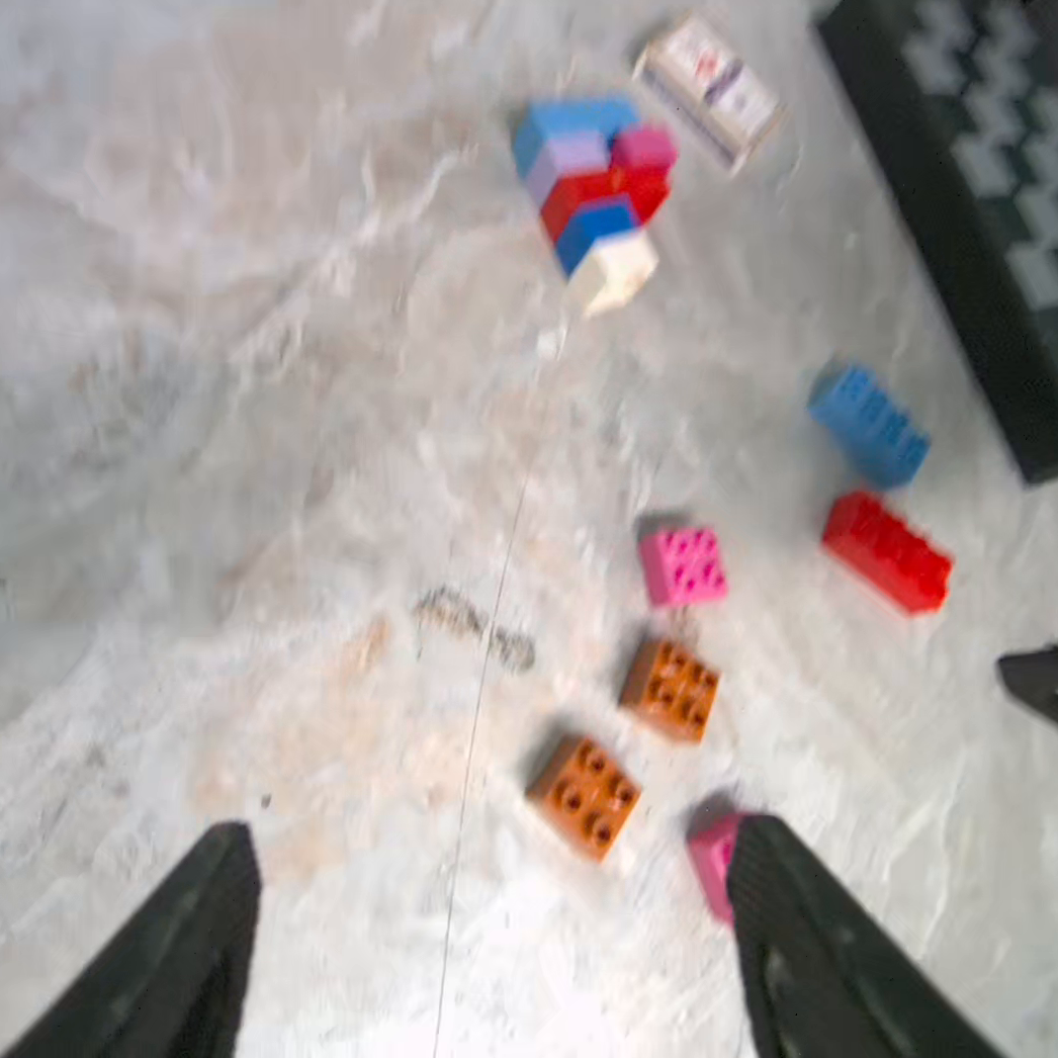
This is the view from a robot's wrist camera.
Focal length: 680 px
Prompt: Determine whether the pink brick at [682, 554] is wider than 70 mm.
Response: no

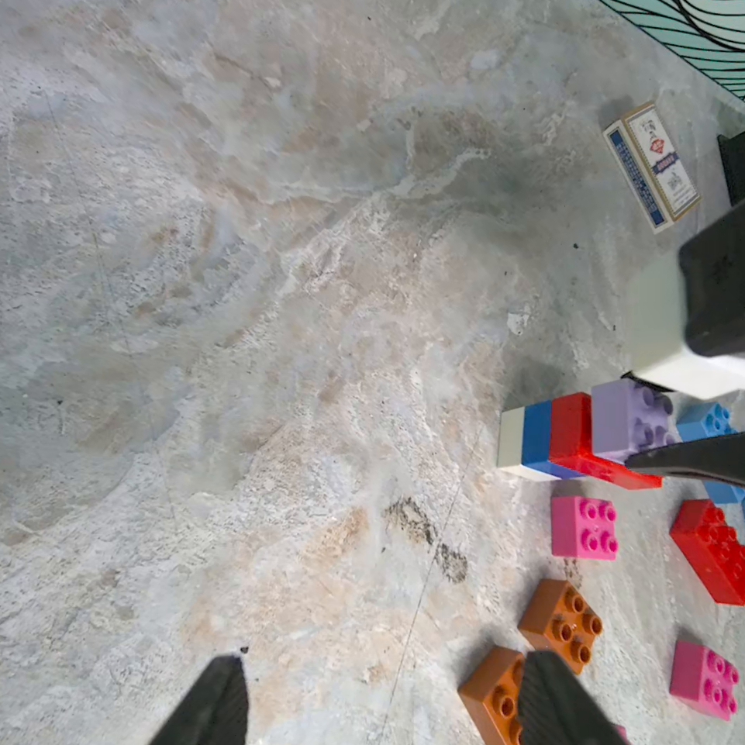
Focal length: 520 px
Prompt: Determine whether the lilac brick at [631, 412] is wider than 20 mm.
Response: yes

